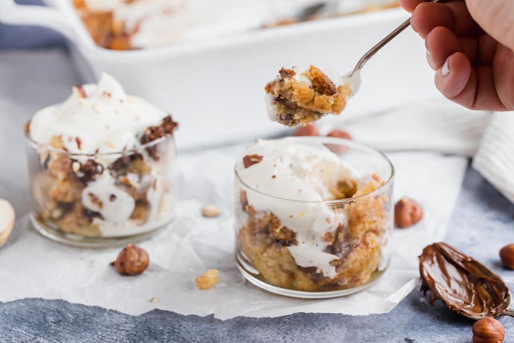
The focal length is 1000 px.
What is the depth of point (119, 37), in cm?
65.0
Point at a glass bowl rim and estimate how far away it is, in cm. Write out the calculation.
Pixel: (335, 143)
Edge pixels: (236, 176), (392, 164)
Size in the image = √((392 - 236)² + (176 - 164)²) = 156 px
True size ≈ 7.9 cm
Depth = focal length × true size / size in the image = 1000 × 7.9 / 156 = 50.6 cm
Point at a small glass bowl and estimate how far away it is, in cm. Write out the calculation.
Pixel: (341, 238)
Edge pixels: (240, 270), (392, 192)
Size in the image = √((392 - 240)² + (270 - 192)²) = 171 px
True size ≈ 7.8 cm
Depth = focal length × true size / size in the image = 1000 × 7.8 / 171 = 45.6 cm
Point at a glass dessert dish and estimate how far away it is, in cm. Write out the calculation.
Pixel: (100, 167)
Edge pixels: (93, 244), (109, 76)
Size in the image = √((109 - 93)² + (244 - 76)²) = 169 px
True size ≈ 8.5 cm
Depth = focal length × true size / size in the image = 1000 × 8.5 / 169 = 50.3 cm
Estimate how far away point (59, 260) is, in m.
0.499
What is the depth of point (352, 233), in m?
0.453
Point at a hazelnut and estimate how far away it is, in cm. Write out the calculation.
Pixel: (131, 260)
Edge pixels: (115, 267), (147, 255)
Size in the image = √((147 - 115)² + (267 - 255)²) = 34 px
True size ≈ 1.7 cm
Depth = focal length × true size / size in the image = 1000 × 1.7 / 34 = 50.0 cm
